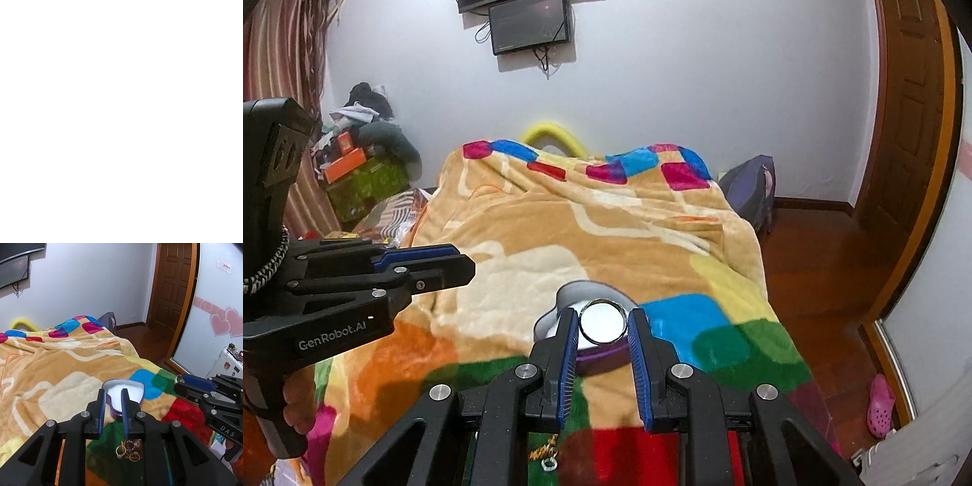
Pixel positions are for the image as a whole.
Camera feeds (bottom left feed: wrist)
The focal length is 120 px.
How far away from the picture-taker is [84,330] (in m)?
0.649

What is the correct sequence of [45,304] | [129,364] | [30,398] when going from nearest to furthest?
[30,398]
[129,364]
[45,304]

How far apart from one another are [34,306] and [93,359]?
116.4 cm

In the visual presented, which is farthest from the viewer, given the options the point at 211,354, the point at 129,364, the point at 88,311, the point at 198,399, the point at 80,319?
the point at 88,311

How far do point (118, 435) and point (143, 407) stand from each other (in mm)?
89

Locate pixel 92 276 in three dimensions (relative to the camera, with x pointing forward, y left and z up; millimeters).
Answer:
(1076, 337, 1086)

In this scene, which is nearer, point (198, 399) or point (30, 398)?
point (198, 399)

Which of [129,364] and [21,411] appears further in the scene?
[129,364]

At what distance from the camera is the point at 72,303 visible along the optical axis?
1158 millimetres

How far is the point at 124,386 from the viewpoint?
10.92 inches

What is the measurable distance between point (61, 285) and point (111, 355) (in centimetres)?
117.4

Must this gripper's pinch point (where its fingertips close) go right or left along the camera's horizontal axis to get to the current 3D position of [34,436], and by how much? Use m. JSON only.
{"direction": "left", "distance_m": 0.045}

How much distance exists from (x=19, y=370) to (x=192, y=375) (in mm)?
487

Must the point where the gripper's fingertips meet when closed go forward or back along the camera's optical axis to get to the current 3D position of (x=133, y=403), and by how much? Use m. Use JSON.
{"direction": "back", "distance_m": 0.035}

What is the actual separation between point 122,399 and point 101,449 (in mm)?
141

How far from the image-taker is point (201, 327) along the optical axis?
33.72 inches

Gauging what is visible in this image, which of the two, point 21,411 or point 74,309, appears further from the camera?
point 74,309

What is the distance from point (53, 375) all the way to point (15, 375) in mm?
185

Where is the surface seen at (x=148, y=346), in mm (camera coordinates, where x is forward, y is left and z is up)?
(1643, -393, 271)

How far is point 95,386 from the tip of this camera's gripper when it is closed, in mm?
170

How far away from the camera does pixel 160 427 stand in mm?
68

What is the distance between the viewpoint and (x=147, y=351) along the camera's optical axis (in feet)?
5.030

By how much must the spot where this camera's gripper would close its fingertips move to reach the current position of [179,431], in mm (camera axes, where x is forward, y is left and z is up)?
(-72, -47, -9)

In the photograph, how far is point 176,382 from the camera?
0.148 m

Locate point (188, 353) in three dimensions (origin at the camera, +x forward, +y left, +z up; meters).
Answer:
(1.077, -0.724, 0.112)

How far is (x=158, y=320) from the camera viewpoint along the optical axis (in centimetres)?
188.5

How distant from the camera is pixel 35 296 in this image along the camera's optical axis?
80.4 centimetres
